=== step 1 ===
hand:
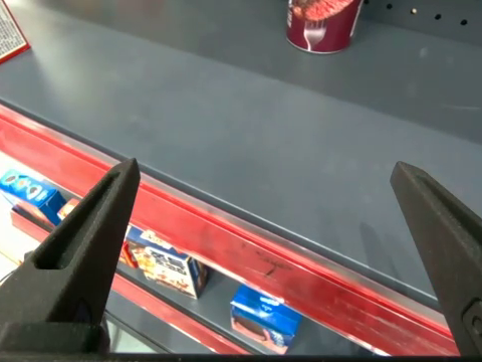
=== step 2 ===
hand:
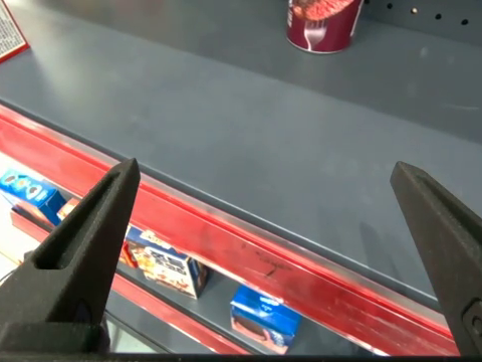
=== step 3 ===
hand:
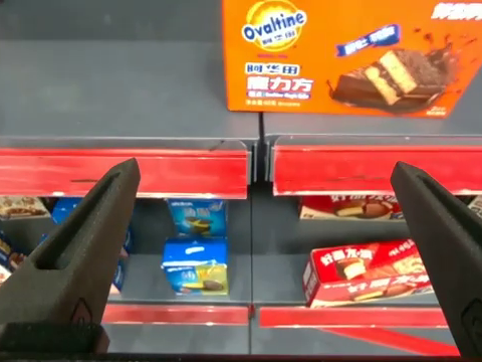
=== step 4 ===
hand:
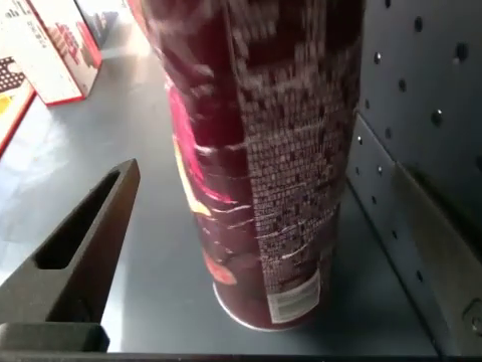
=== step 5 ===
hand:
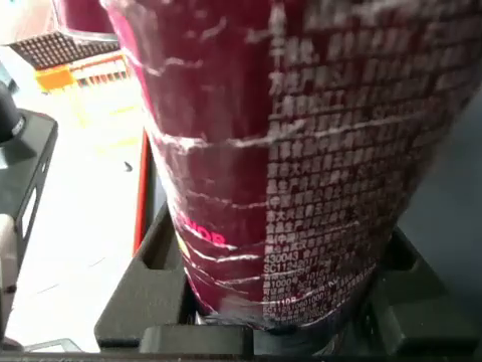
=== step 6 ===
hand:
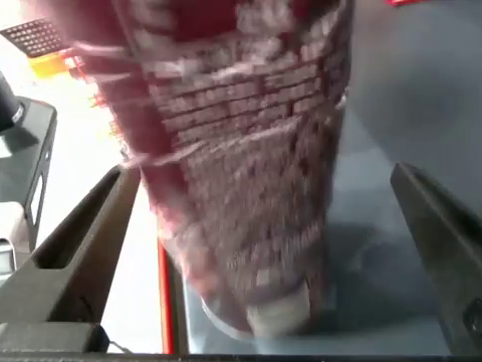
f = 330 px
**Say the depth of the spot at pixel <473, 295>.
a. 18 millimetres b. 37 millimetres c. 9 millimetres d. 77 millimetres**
d

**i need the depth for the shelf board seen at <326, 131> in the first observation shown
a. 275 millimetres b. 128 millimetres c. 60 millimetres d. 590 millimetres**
a

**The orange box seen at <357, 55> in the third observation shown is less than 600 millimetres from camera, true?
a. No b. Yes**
b

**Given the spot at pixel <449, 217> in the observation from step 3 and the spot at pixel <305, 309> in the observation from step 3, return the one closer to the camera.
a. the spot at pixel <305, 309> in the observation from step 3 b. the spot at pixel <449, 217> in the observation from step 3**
b

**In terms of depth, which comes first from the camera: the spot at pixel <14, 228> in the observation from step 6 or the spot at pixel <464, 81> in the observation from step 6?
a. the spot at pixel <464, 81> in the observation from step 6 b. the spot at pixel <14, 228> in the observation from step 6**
a

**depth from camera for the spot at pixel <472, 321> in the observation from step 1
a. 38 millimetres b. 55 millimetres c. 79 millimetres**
c

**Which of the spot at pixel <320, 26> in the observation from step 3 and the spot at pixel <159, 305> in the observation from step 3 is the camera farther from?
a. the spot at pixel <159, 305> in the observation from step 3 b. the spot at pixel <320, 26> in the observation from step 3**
a

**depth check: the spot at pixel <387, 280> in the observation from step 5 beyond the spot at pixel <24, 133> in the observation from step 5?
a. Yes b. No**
b

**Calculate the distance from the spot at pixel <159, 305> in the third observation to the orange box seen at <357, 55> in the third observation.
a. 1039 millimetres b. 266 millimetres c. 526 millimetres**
c

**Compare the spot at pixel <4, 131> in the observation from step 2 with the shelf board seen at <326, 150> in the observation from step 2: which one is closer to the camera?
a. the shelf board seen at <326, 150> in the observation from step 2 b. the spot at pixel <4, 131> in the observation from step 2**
a

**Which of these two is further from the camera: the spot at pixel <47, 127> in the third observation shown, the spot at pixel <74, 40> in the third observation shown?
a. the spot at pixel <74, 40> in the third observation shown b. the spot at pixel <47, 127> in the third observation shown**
a

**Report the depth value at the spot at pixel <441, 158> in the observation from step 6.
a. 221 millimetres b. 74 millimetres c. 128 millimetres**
a

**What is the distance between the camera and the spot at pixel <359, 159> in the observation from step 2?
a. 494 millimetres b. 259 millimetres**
b

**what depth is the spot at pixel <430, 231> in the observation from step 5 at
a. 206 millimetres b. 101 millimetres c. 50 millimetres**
a

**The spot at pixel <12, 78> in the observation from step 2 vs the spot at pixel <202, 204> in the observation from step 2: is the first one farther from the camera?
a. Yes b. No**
a

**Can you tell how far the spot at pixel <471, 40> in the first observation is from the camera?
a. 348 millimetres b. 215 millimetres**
a

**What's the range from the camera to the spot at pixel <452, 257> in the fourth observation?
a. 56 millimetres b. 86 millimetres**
b

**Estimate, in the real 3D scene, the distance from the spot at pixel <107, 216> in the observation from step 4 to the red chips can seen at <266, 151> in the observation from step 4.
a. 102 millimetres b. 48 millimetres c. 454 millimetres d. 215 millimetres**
b

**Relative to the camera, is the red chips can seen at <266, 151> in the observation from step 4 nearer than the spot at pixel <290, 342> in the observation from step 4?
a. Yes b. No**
a

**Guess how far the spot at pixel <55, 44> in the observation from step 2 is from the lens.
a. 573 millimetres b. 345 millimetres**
b

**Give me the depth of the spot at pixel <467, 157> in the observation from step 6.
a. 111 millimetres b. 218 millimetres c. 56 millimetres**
b

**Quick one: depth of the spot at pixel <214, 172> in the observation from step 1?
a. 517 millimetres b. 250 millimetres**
b

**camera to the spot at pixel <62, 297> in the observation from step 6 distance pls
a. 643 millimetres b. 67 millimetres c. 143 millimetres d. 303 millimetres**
b

